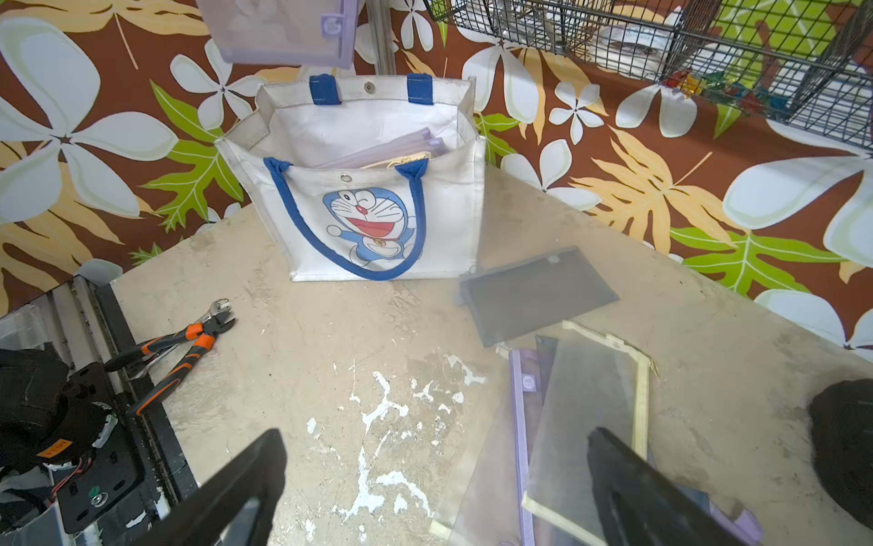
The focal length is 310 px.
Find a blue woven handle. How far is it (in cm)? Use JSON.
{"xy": [413, 169], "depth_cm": 32.9}
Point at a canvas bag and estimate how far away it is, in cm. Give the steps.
Location: (413, 205)
Endpoints: (237, 177), (483, 177)
Apparent size = 483 − 237 = 246 px
Actual size ≈ 29.9 cm
Depth = focal length × actual size ÷ apparent size = 310 × 29.9 ÷ 246 = 37.7 cm
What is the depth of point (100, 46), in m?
0.428
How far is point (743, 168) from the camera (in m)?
0.420
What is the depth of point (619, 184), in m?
0.550
